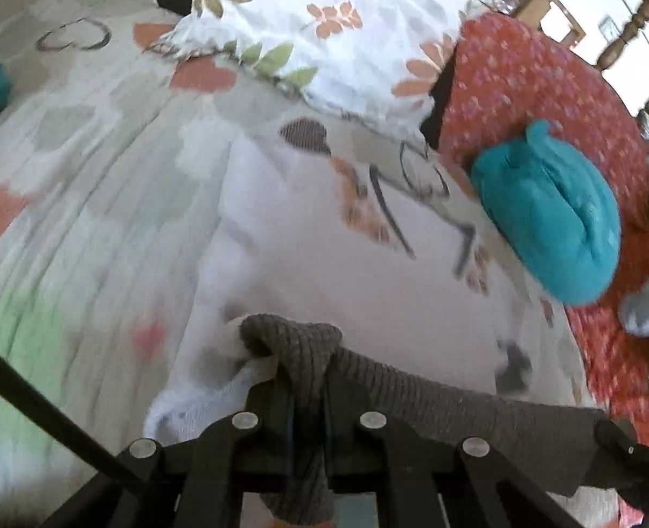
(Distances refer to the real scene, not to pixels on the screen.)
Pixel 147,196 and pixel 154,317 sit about 4 inches from each other.
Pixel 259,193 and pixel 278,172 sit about 2 inches from each other.
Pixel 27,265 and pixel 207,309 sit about 5 inches from each other.
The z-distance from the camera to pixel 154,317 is 7 inches.
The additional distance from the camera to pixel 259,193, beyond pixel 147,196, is 2 inches.
